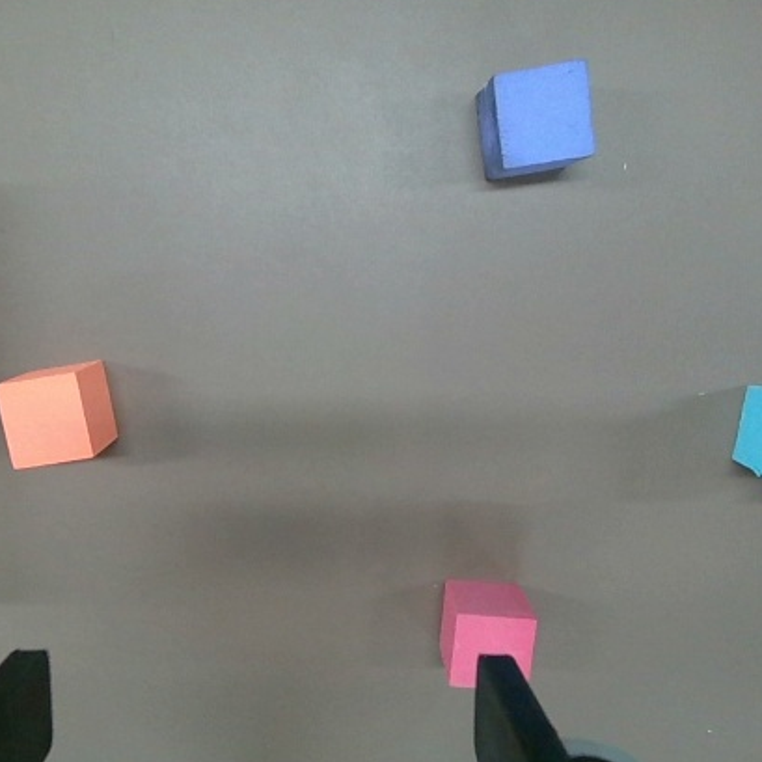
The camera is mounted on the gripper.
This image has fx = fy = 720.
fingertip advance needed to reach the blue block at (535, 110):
12 inches
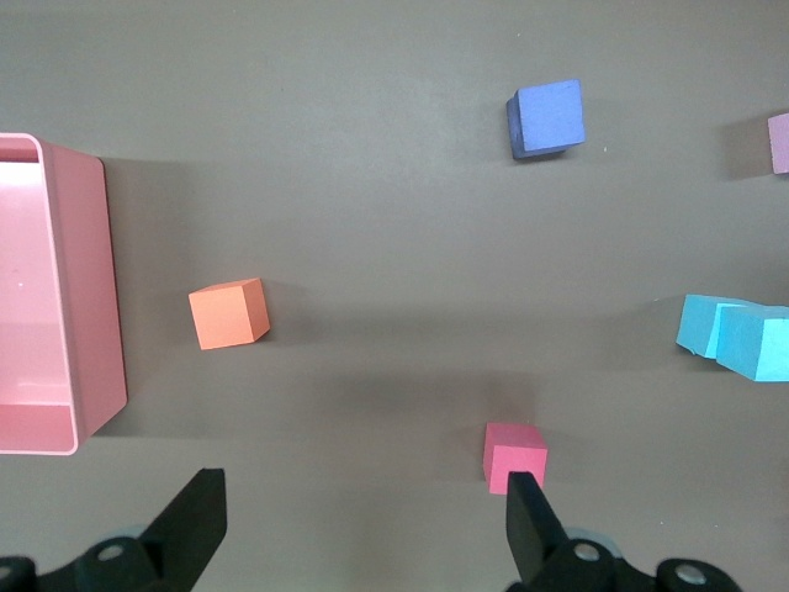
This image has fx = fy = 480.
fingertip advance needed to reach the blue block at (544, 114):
12 inches
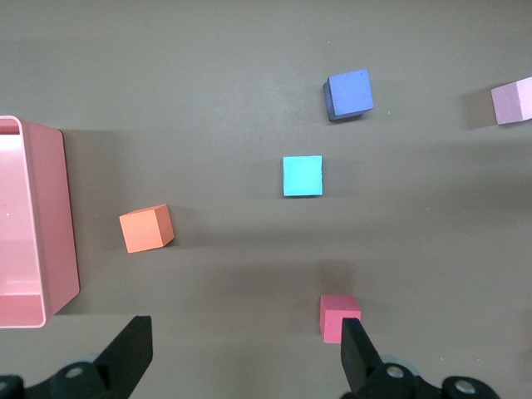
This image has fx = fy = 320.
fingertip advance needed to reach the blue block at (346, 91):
13 inches
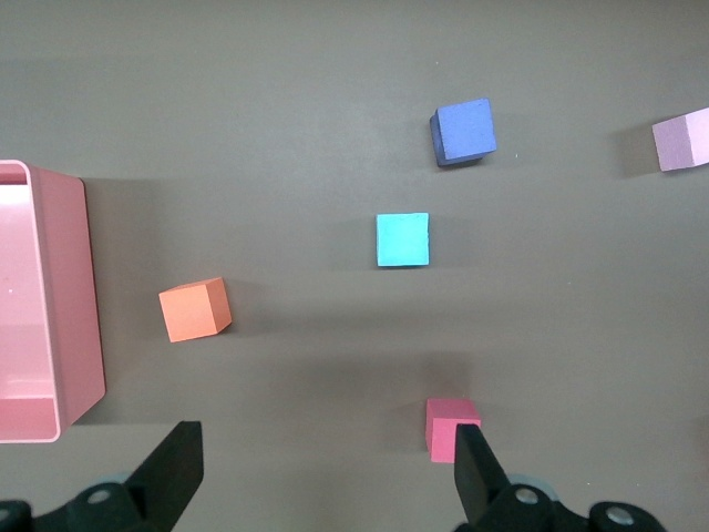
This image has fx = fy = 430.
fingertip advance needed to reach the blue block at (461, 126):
13 inches
